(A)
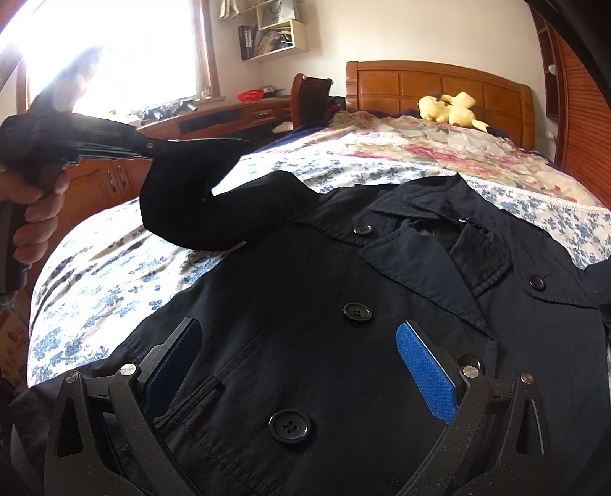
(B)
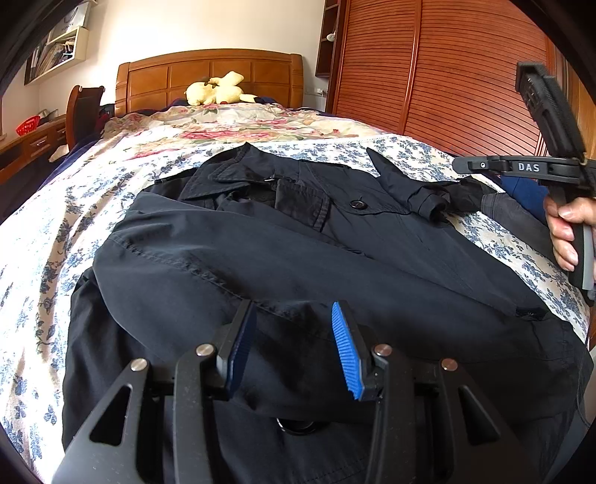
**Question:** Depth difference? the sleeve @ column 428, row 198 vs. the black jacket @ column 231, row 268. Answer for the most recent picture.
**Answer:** around 0.097 metres

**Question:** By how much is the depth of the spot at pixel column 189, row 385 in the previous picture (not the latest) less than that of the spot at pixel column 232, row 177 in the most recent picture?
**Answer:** 0.203 metres

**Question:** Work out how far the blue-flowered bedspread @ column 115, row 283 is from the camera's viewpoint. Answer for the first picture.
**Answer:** around 0.246 metres

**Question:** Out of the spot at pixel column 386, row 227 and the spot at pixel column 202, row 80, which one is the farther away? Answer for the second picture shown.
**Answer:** the spot at pixel column 202, row 80

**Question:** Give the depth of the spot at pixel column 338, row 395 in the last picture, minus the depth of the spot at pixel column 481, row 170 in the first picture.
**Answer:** -0.422 metres

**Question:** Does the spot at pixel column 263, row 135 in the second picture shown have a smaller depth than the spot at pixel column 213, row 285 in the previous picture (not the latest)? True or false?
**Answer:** false

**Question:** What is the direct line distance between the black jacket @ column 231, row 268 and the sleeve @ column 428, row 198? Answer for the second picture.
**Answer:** around 0.271 metres

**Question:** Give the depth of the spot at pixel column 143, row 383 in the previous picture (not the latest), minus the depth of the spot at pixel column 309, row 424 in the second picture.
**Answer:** -0.036 metres

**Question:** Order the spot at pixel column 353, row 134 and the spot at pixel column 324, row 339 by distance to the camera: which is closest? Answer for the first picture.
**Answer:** the spot at pixel column 324, row 339

